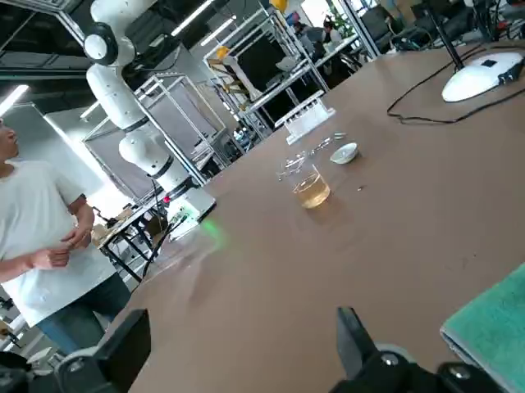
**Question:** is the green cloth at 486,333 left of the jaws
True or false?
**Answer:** false

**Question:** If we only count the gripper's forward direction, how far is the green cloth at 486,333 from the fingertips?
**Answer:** roughly 0.082 m

